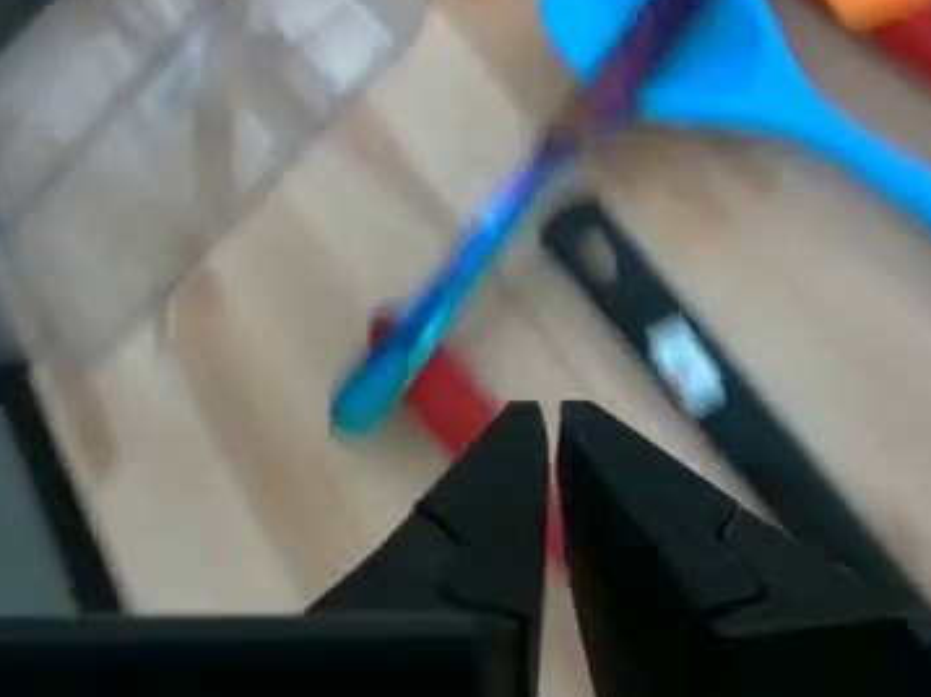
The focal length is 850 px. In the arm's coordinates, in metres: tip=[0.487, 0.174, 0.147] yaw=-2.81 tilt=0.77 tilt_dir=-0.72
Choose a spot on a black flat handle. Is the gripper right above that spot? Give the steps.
Black flat handle: at (703, 401)
Spot straight below the gripper: (757, 512)
Error right in the picture ≈ -0.011 m
Error up in the picture ≈ 0.031 m
Picture right, in the arm's axes = (cos(yaw), sin(yaw)) = (cos(-2.81), sin(-2.81)) = (-0.946, -0.326)
Picture up, in the arm's axes = (-sin(yaw), cos(yaw)) = (0.326, -0.946)
Move = error right · picture right + error up · picture up = -0.011 · (-0.946, -0.326) + 0.031 · (0.326, -0.946) = (0.021, -0.026) m
Goal = tip + move = (0.487, 0.174) + (0.021, -0.026) = (0.508, 0.148) m
Length of the move = √(0.021² + (-0.026)²) = 0.033 m
Lined up (within 0.02 m)? 0.033 ≥ 0.02, so no
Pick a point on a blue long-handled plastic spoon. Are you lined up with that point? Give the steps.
Blue long-handled plastic spoon: at (908, 167)
Spot straight below the gripper: (757, 512)
Error right in the picture ≈ 0.050 m
Error up in the picture ≈ 0.091 m
Picture right, in the arm's axes = (cos(yaw), sin(yaw)) = (cos(-2.81), sin(-2.81)) = (-0.946, -0.326)
Picture up, in the arm's axes = (-sin(yaw), cos(yaw)) = (0.326, -0.946)
Move = error right · picture right + error up · picture up = 0.050 · (-0.946, -0.326) + 0.091 · (0.326, -0.946) = (-0.018, -0.102) m
Goal = tip + move = (0.487, 0.174) + (-0.018, -0.102) = (0.469, 0.072) m
Length of the move = √((-0.018)² + (-0.102)²) = 0.104 m
Lined up (within 0.02 m)? 0.104 ≥ 0.02, so no
